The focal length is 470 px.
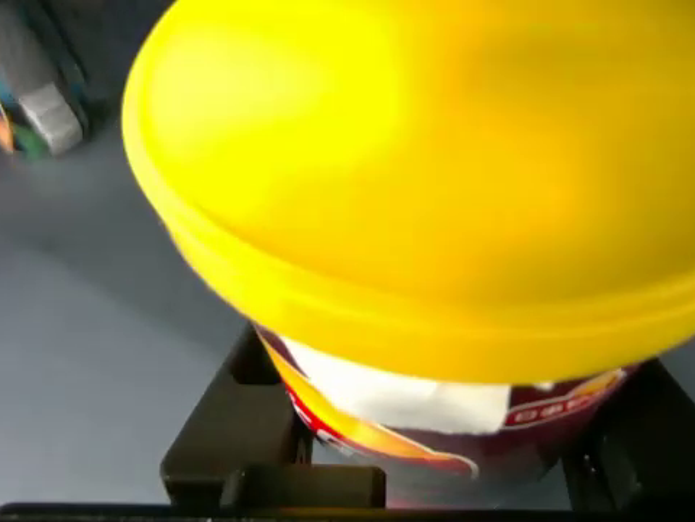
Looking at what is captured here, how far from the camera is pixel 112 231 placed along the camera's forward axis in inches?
12.83

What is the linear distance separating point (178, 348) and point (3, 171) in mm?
208

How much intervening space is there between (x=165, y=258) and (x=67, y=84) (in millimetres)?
146

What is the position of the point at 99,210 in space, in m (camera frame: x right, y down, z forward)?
(-0.166, -0.034, 0.338)

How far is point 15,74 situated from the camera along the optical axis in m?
0.314

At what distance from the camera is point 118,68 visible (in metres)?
0.393

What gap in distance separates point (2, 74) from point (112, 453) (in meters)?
0.238

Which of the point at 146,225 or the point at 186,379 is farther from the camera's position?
the point at 146,225

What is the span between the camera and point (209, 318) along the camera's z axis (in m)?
0.284

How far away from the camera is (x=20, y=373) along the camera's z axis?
0.880 ft

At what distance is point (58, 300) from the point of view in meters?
0.295

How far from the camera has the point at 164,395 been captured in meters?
0.257

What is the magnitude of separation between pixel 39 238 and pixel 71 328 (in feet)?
0.257

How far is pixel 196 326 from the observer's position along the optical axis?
0.281 meters

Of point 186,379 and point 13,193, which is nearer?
point 186,379

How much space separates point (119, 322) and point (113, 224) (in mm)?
79

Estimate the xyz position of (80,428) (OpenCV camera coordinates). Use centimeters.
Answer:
(-13.2, 8.3, 24.9)

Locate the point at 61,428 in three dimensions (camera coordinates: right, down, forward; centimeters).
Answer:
(-14.1, 8.3, 24.9)

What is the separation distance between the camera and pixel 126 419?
0.821 ft
